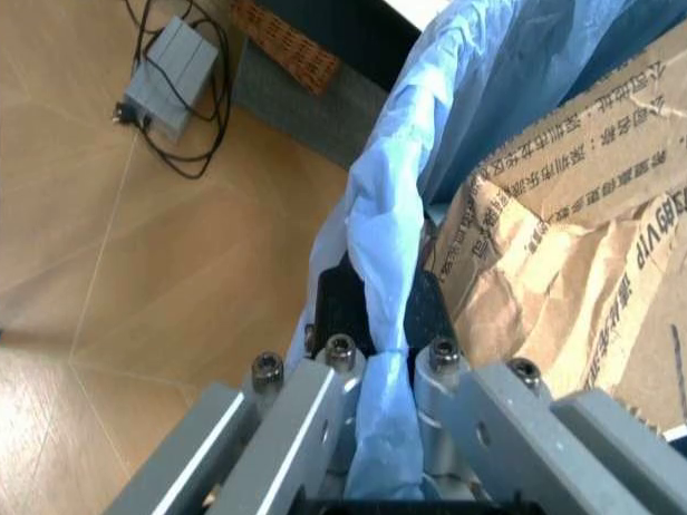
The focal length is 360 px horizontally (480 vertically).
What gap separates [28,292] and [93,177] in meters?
0.215

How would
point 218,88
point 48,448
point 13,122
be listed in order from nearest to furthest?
point 48,448 < point 13,122 < point 218,88

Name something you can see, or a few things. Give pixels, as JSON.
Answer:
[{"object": "crinkly light-blue bag", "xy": [392, 230]}]

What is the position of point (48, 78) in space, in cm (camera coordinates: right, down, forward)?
(-65.0, -29.6, 78.9)

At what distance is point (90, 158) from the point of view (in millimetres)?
782

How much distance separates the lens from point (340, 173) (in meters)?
1.155

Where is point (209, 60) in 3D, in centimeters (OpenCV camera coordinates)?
(-35.9, -39.4, 96.2)

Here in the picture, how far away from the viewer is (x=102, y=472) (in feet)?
2.114

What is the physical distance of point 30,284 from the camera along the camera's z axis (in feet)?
2.180

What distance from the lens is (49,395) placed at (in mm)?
635

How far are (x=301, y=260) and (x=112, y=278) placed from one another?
44.3cm

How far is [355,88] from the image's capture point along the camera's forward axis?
3.776 feet

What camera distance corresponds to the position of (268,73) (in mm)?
993

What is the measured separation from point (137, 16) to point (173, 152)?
30.5 centimetres

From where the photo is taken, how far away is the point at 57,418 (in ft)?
2.073

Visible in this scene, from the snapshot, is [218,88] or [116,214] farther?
[218,88]

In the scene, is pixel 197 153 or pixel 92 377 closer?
pixel 92 377

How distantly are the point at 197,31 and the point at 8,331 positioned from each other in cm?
70.8
